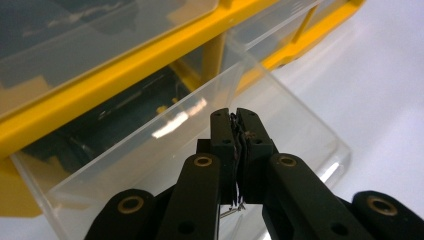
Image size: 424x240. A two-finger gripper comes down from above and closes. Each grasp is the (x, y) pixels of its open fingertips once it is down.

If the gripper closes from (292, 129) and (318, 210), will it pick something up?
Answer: Yes

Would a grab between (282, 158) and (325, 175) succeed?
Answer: Yes

